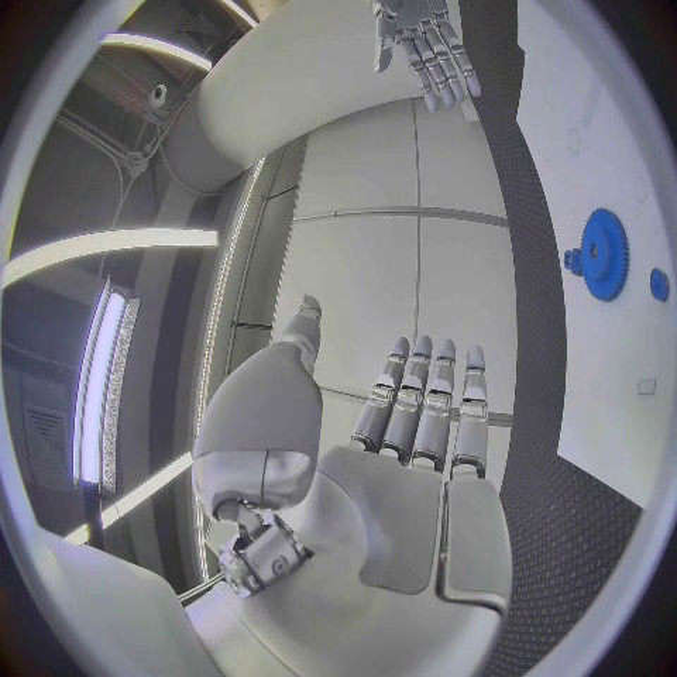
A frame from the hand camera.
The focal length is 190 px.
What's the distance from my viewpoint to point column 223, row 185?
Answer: ~129.1 centimeters
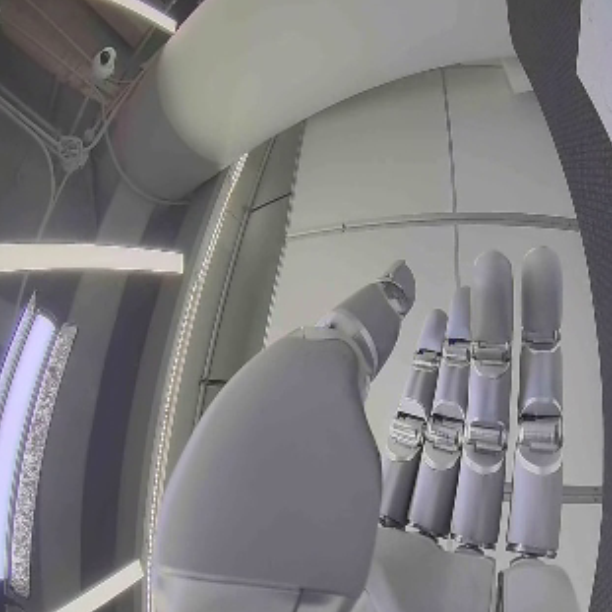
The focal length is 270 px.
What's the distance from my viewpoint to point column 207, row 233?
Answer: ~158.7 centimeters
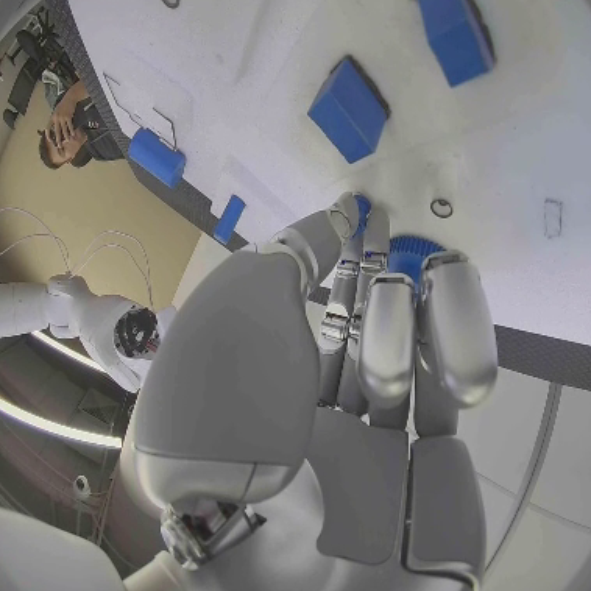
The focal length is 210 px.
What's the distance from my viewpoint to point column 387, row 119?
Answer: ~6.1 centimeters
